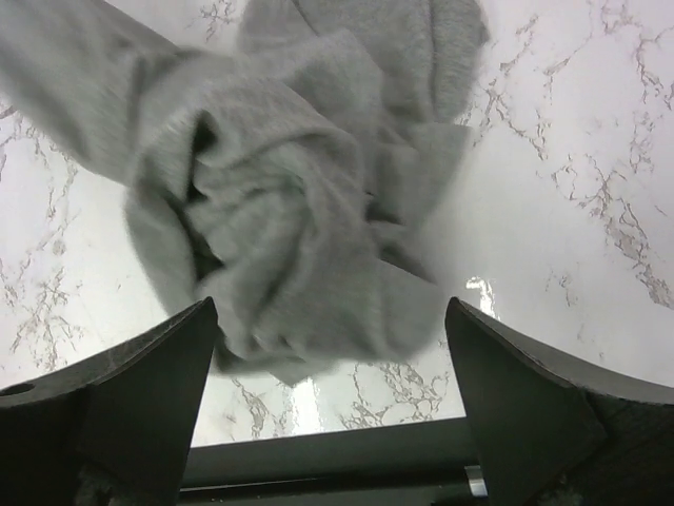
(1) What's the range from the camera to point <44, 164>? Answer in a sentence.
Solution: It's about 34.2 centimetres away.
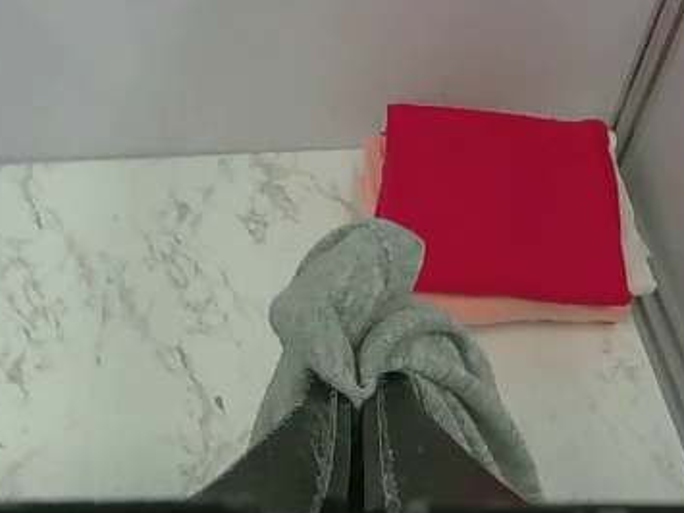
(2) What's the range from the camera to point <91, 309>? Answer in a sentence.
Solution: It's about 73.1 centimetres away.
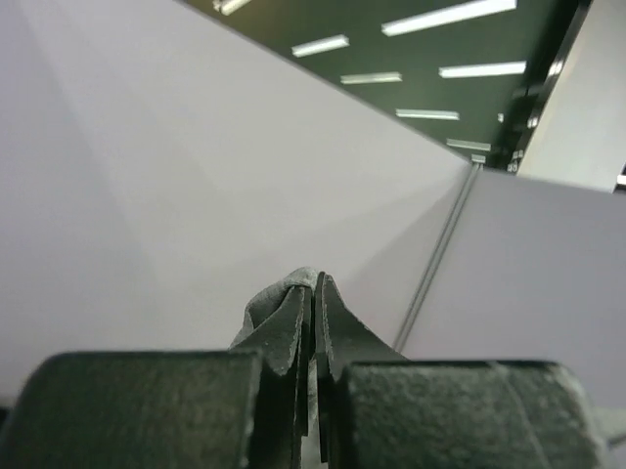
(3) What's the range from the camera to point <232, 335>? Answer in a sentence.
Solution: It's about 97.6 centimetres away.
